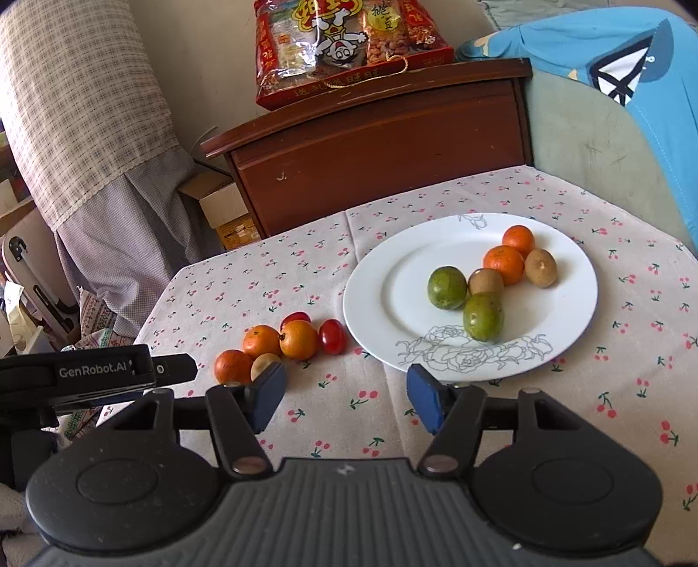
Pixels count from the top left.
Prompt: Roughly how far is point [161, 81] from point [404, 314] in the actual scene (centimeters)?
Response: 91.8

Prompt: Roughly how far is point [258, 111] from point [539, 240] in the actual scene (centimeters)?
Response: 77.0

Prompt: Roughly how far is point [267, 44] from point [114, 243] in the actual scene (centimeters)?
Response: 50.7

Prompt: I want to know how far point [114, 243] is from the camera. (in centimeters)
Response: 52.1

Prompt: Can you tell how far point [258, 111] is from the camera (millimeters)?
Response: 742

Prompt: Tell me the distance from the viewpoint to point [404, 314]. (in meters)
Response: 0.241

